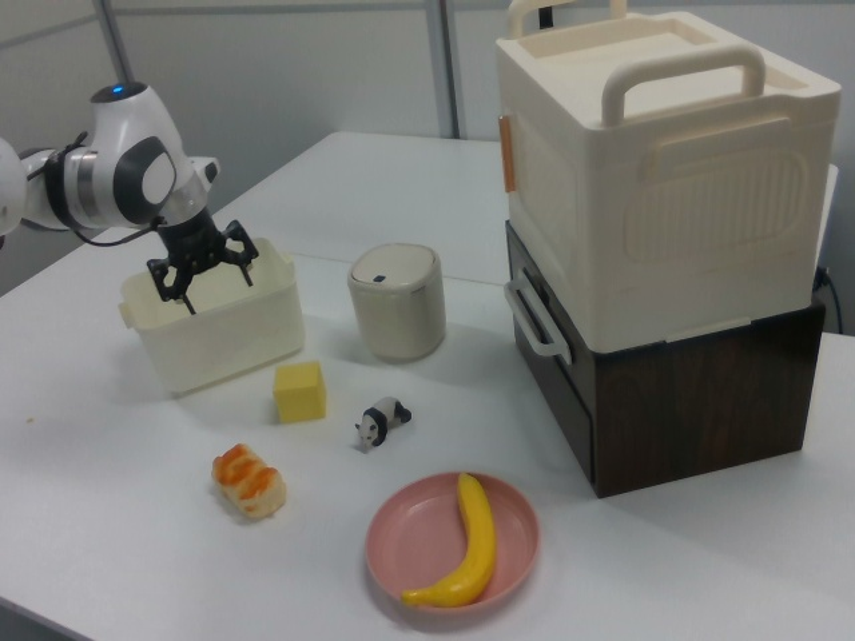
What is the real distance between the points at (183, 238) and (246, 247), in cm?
10.9
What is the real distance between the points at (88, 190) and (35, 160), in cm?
8.3
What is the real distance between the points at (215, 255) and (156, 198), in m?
0.197
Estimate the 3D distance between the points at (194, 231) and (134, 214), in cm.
15.0
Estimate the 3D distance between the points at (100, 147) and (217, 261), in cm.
26.8
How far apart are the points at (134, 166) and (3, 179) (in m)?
0.219
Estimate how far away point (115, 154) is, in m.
0.930
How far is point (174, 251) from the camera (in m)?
1.112
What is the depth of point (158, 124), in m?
0.988
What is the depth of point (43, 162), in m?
0.946
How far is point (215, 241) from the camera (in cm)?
114.8
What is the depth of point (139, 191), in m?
0.936
